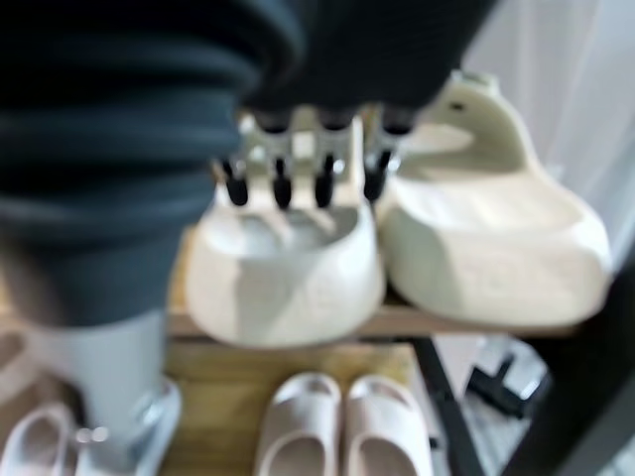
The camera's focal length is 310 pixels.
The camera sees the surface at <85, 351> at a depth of 64 millimetres.
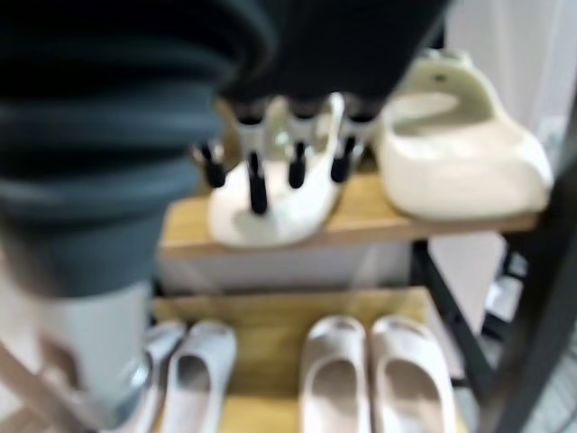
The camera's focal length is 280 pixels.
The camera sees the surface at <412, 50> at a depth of 75 millimetres.
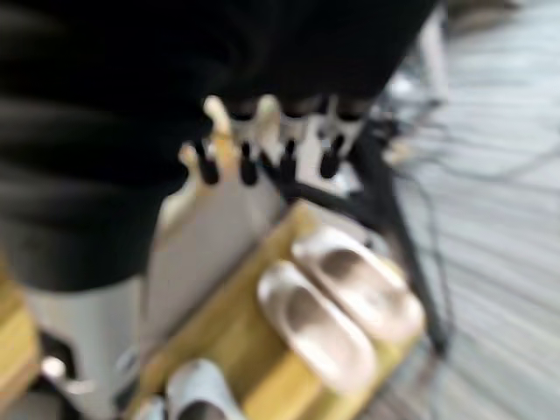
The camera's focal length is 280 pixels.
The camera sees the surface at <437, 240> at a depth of 881 millimetres.
